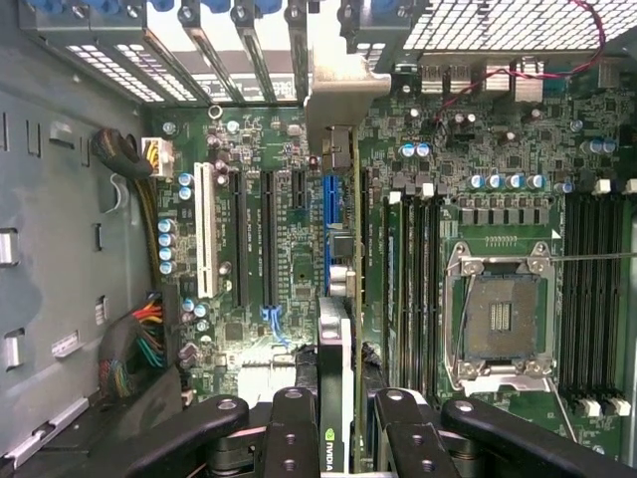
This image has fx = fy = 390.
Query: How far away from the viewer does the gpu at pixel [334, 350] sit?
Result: Roughly 13.2 cm.
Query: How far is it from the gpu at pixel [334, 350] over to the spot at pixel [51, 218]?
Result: Roughly 13.4 cm.
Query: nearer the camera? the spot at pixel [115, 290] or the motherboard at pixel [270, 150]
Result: The spot at pixel [115, 290].
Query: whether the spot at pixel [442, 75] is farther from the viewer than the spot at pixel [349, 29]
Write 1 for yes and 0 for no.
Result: 1
